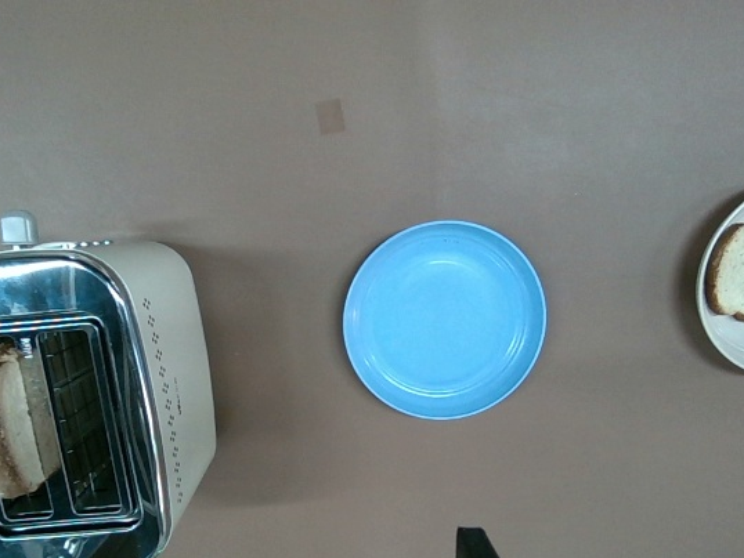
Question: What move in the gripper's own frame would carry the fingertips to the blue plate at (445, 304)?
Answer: 121 millimeters to the right; 62 millimeters up; 380 millimeters forward.

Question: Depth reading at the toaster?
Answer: About 363 millimeters.

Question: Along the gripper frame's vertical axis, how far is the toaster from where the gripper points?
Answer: 58 millimeters up.

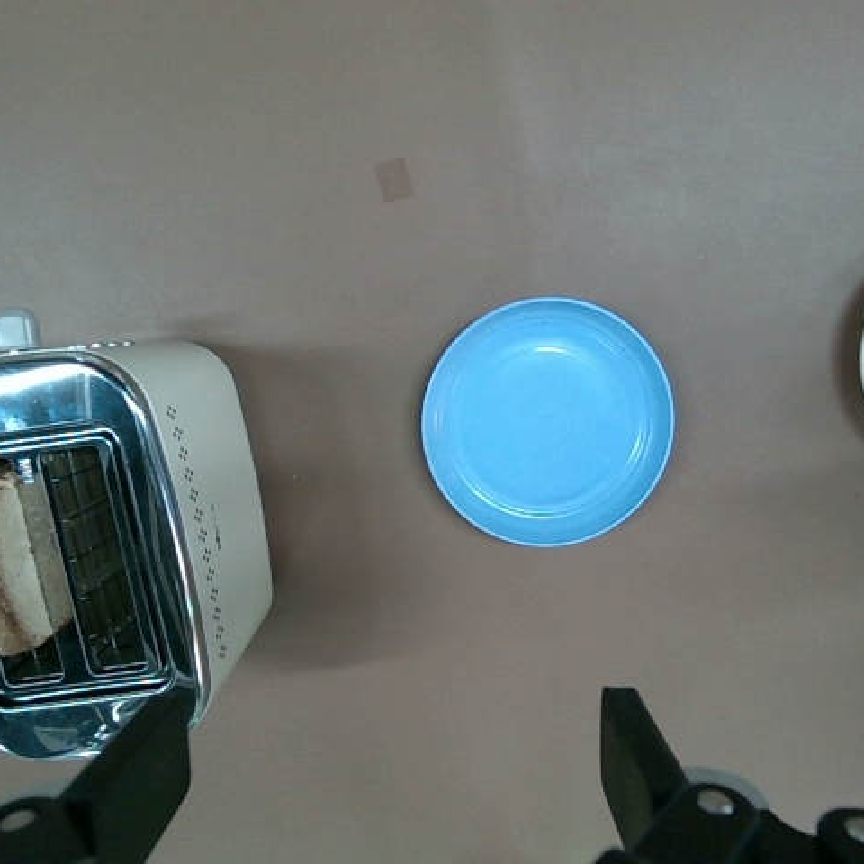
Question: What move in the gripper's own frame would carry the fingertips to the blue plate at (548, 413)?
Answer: 94 millimeters to the right; 48 millimeters up; 406 millimeters forward.

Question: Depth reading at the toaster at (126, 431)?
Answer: About 392 millimeters.

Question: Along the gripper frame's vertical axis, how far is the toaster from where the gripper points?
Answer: 47 millimeters up.

